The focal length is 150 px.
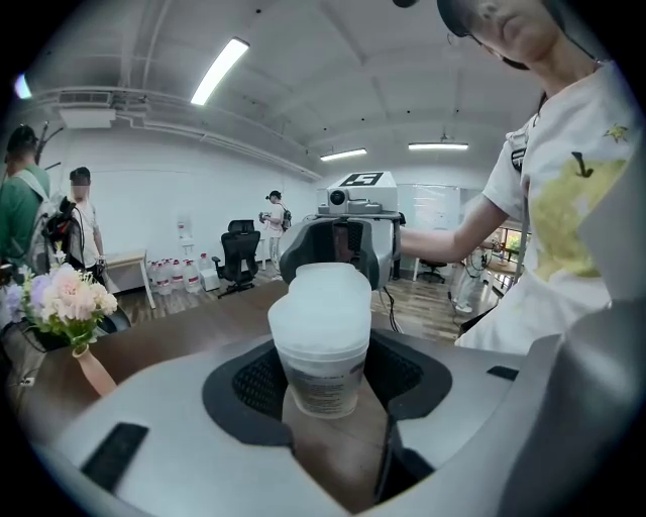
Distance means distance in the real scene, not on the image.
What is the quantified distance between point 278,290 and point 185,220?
2.726 meters

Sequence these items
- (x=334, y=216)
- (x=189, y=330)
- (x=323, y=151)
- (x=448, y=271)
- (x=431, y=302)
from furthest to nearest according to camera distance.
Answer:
(x=323, y=151) > (x=448, y=271) > (x=431, y=302) > (x=189, y=330) > (x=334, y=216)

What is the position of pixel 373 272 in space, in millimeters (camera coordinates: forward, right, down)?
(85, 29, 9)

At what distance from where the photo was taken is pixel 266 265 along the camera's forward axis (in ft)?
11.754

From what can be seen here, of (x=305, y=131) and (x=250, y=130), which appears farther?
(x=305, y=131)

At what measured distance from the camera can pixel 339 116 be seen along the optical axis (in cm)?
266.9

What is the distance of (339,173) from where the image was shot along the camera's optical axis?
4.397m

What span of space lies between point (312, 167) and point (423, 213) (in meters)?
3.541

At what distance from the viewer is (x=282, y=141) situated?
11.123 ft

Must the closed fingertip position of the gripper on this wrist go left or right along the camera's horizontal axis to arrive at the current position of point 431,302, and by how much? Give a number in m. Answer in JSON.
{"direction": "right", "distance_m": 1.658}

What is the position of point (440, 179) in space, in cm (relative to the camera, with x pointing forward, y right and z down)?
(307.8, 296.8, -197.8)

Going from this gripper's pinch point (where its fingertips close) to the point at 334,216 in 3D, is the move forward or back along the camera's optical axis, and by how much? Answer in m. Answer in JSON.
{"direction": "forward", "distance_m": 0.055}

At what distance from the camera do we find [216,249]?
8.781 feet

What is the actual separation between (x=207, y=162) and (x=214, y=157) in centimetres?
19.5

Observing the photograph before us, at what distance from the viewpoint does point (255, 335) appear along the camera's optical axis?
0.425 meters

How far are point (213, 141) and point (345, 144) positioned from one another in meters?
3.344

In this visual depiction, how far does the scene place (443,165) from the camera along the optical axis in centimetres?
294.7

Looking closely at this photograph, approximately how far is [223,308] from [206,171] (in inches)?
123.22

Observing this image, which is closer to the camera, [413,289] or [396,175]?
[413,289]

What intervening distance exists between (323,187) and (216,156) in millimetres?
3243

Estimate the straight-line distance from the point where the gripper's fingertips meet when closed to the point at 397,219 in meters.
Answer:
0.127

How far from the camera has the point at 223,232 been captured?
2.780 m

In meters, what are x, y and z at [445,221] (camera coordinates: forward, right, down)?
(3.195, 3.060, -0.886)

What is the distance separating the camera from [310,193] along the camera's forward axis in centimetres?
493.3

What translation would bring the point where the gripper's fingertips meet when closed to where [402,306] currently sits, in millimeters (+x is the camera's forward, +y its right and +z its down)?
(1845, 1093, 647)

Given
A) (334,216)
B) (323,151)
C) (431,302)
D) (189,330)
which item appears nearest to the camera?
(334,216)
